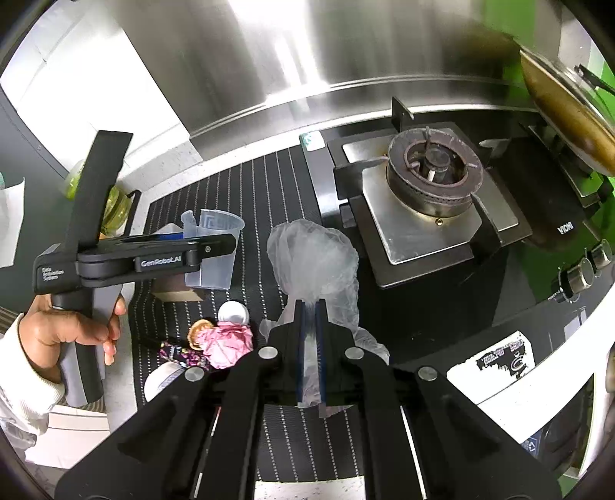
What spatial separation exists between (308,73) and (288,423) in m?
0.446

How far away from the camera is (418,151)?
0.237 metres

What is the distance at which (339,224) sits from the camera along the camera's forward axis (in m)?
0.259

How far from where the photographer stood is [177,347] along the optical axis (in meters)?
0.214

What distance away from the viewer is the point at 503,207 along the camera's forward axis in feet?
0.708

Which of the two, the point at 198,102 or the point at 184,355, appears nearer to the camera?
the point at 184,355

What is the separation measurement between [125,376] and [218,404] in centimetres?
32.2

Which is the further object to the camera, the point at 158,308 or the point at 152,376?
the point at 158,308

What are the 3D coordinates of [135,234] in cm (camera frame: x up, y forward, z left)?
(2.7, 34.5, 31.1)

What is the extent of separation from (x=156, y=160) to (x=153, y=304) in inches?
10.39

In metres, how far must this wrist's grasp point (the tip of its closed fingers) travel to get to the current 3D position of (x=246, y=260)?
0.158

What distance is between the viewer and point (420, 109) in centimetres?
33.4

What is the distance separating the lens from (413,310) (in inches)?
7.89

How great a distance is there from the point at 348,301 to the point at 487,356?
0.173 metres

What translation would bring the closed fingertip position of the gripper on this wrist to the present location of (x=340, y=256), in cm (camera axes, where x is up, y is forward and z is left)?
(3.3, -1.4, -1.5)

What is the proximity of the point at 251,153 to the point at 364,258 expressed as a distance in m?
0.259

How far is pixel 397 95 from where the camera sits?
0.321 m

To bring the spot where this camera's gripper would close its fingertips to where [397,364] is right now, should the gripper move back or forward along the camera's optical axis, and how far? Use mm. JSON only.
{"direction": "forward", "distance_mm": 54}

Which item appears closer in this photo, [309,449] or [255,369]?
[255,369]

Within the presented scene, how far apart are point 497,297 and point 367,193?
18.8 cm

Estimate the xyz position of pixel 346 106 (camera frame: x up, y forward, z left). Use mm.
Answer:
(237, 337, -64)

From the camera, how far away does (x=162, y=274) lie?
0.127 meters

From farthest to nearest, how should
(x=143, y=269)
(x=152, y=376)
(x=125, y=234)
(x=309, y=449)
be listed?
(x=125, y=234) → (x=152, y=376) → (x=309, y=449) → (x=143, y=269)

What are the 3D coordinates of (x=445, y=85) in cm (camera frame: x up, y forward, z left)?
(29.9, 29.7, -25.1)

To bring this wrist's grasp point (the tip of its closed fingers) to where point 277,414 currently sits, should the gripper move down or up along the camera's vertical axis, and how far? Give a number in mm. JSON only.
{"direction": "down", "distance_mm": 123}

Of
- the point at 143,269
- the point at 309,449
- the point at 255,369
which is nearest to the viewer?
the point at 255,369

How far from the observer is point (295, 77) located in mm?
290
